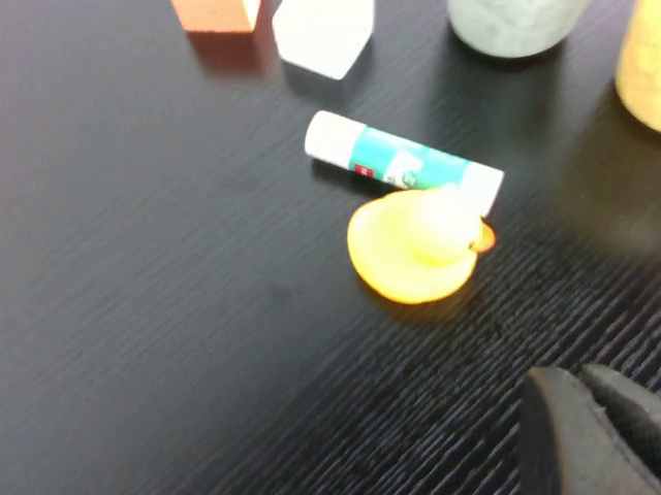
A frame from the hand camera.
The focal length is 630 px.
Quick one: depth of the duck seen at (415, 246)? That's 21.3 cm.
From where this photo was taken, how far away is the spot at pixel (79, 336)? Depth: 24.4 cm.
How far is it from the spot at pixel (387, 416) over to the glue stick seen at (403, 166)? My estimate is 9.3 cm.
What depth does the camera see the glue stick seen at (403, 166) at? 24.2 cm.
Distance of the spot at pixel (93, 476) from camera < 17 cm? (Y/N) N.
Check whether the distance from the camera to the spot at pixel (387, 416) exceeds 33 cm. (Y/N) N.
